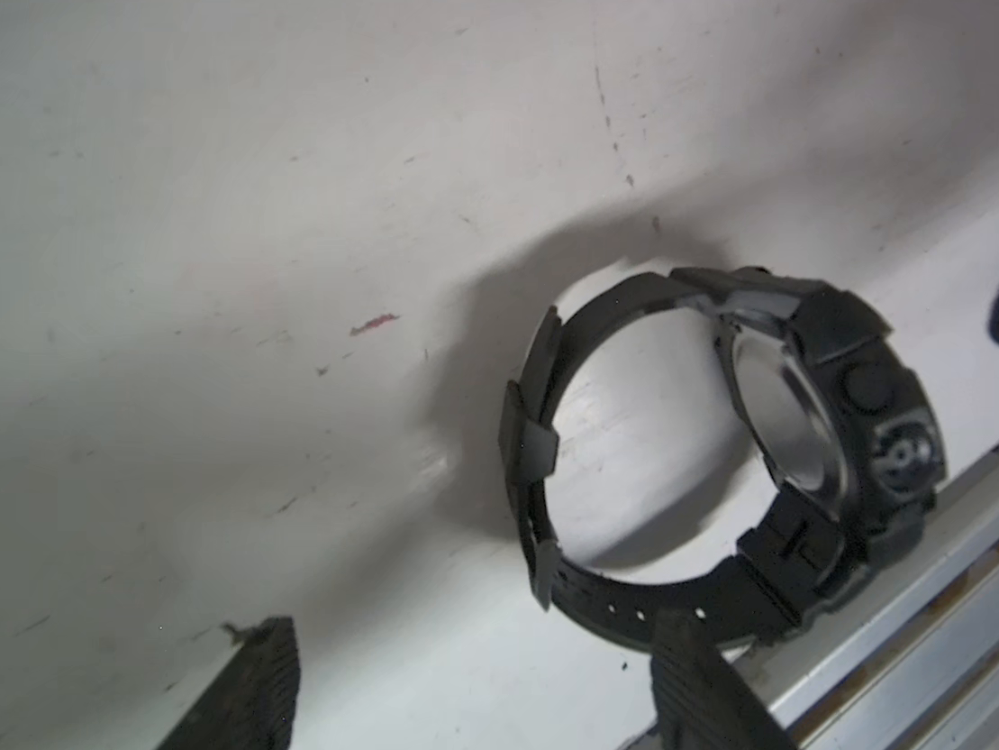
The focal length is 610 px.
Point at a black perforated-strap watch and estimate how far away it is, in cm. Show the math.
Position in the image: (799, 337)
Edge pixels: (507, 486), (936, 423)
Size in the image = √((936 − 507)² + (486 − 423)²) = 434 px
True size ≈ 7.7 cm
Depth = focal length × true size ÷ size in the image = 610 × 7.7 ÷ 434 = 10.8 cm
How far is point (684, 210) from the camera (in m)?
0.144
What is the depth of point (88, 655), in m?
0.111
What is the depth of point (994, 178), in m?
0.179
